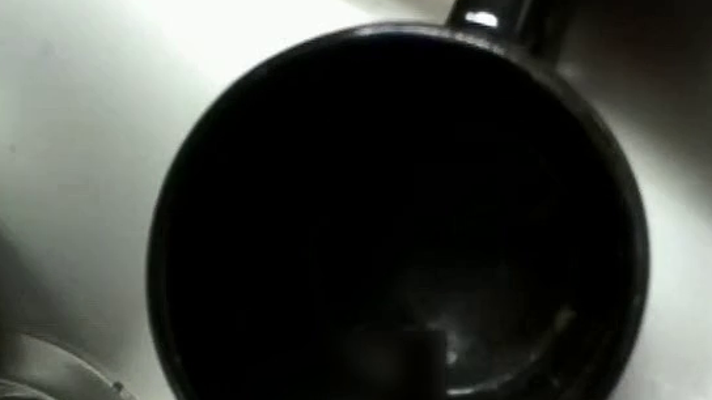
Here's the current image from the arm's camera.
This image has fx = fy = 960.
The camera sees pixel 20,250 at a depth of 0.29 m.
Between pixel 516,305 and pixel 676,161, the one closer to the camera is pixel 516,305.
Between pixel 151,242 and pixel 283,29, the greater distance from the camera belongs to pixel 283,29.
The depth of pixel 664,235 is 0.26 m.
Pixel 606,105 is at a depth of 0.26 m.
